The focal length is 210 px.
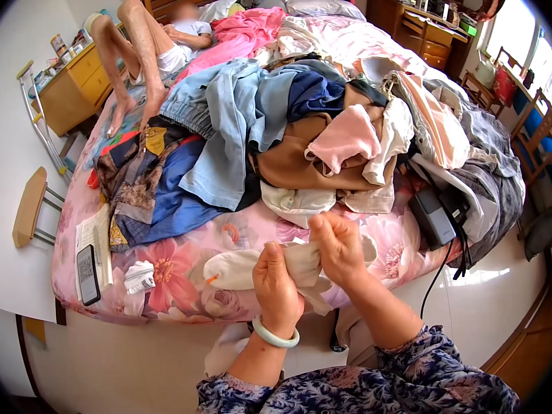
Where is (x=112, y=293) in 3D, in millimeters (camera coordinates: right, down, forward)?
(-385, 211, 359)

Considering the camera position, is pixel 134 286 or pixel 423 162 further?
pixel 423 162

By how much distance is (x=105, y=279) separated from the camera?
359 millimetres

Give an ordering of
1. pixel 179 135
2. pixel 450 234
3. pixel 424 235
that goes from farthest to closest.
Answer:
pixel 179 135 > pixel 424 235 > pixel 450 234

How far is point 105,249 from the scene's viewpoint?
396 mm

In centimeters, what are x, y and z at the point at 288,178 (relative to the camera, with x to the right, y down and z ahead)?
(2.3, -5.2, 39.0)

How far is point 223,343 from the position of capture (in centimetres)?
37.3

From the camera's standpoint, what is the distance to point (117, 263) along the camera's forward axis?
396 mm

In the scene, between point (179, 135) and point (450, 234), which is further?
point (179, 135)

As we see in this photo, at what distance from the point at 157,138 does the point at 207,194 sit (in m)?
0.204

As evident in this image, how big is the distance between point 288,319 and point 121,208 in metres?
0.399

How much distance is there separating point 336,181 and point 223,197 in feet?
0.773

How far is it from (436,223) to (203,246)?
0.482 metres

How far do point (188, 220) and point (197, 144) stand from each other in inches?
7.34

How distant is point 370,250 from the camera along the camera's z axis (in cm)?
36.2

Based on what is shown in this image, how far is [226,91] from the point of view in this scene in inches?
14.81

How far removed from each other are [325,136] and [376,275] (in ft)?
0.903

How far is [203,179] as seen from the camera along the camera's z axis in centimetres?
42.2

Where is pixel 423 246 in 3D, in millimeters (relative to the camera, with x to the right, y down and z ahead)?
(319, 87, 370)

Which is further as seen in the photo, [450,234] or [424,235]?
[424,235]

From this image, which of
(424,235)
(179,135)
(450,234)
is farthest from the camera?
(179,135)

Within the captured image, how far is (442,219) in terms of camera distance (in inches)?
13.43

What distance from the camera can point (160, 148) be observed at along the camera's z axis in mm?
434
